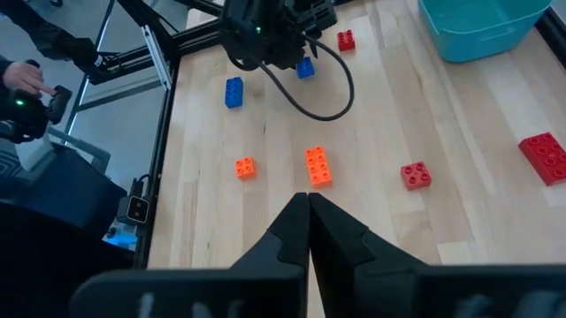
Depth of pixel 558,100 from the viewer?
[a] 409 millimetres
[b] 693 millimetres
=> [a] 409 millimetres
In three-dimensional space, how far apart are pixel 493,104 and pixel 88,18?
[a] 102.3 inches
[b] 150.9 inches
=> [b] 150.9 inches
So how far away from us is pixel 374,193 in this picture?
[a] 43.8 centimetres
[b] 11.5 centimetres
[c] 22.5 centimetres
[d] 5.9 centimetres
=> [a] 43.8 centimetres
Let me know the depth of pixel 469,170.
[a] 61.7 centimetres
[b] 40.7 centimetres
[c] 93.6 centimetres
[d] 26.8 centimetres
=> [b] 40.7 centimetres
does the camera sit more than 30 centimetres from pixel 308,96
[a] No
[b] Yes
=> [b] Yes
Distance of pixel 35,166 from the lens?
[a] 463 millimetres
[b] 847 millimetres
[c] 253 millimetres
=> [b] 847 millimetres
